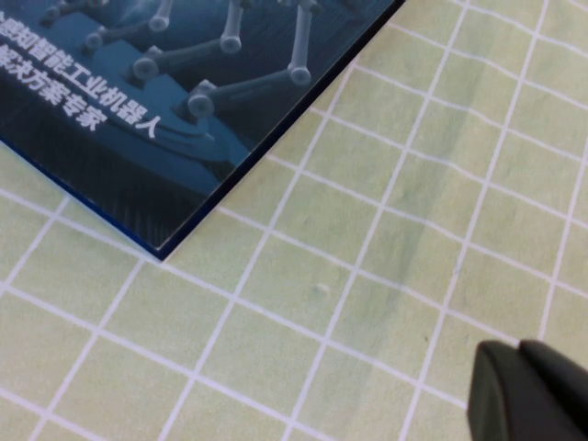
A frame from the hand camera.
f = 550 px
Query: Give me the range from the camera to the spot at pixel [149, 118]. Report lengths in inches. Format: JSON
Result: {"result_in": 11.2}
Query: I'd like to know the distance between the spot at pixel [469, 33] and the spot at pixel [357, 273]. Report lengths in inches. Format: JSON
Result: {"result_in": 7.2}
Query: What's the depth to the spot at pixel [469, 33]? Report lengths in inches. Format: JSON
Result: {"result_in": 13.8}
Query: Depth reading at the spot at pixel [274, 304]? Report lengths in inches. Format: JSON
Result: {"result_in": 10.3}
